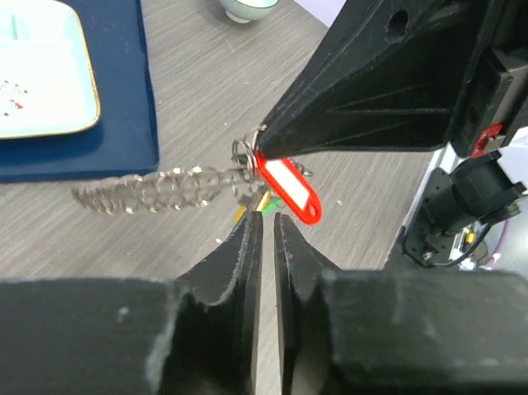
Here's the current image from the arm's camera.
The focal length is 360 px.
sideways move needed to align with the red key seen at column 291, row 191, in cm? Right by 1.1 centimetres
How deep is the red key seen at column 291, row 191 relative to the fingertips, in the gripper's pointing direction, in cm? About 2.2 centimetres
